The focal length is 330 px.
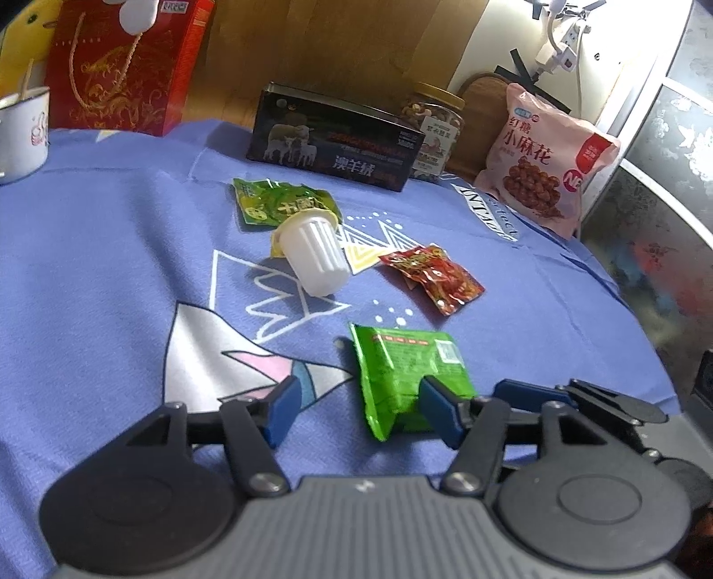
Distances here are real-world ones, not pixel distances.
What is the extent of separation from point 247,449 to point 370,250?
8.67 inches

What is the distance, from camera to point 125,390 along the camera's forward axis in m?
0.120

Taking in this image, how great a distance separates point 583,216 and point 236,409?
866 millimetres

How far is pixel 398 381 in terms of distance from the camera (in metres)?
0.163

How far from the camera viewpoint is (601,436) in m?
0.064

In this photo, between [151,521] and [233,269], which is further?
[233,269]

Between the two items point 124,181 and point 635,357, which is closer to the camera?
point 124,181

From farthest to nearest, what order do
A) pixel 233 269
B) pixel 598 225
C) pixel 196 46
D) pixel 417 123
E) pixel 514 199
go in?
pixel 598 225, pixel 514 199, pixel 417 123, pixel 196 46, pixel 233 269

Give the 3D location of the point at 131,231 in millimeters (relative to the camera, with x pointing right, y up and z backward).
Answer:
(-161, 52, -186)

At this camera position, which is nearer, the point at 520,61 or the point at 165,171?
the point at 165,171

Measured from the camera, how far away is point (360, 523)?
50mm

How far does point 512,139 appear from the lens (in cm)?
49.8

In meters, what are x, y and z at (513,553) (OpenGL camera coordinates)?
(0.025, -0.041, -0.040)

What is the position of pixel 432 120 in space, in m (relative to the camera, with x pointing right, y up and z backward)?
(0.101, 0.276, -0.431)

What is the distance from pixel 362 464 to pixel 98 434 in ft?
0.402

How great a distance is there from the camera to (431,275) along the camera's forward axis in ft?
0.851

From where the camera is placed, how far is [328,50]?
15.47 inches

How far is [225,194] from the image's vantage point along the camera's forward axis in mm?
255

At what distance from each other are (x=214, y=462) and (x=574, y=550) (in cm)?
12.5

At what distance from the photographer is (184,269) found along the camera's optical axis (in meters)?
0.181

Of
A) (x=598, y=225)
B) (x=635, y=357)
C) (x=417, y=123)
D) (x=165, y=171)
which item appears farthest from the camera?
(x=598, y=225)

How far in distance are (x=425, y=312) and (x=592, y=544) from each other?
0.209 metres

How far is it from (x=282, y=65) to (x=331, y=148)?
0.687ft
